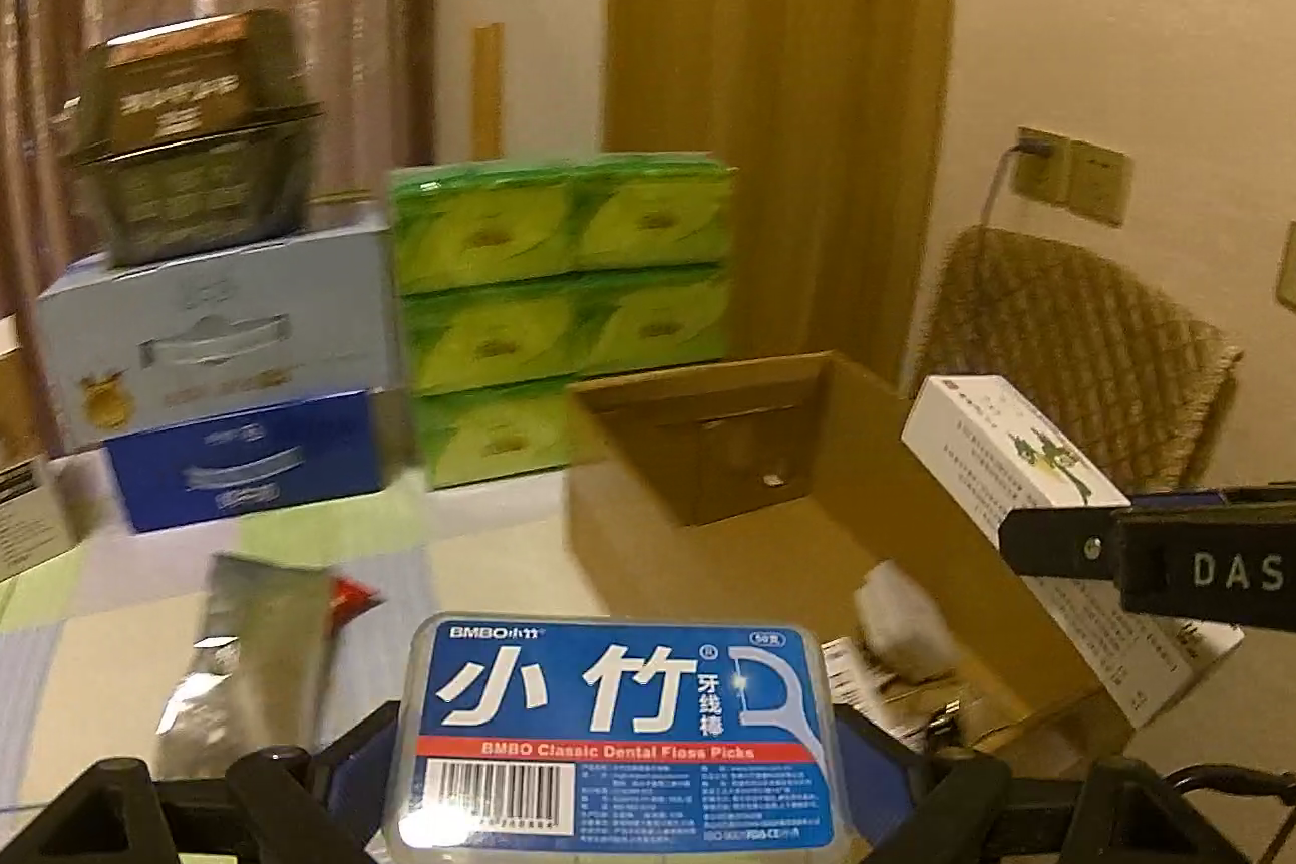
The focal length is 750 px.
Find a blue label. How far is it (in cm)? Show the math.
Pixel: (562, 737)
Edges: (418, 732), (821, 745)
Size in the image = √((821 − 418)² + (745 − 732)²) = 403 px
True size ≈ 7.3 cm
Depth = focal length × true size ÷ size in the image = 750 × 7.3 ÷ 403 = 13.6 cm
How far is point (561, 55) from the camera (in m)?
0.744
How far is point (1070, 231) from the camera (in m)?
0.743
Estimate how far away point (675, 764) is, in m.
0.126
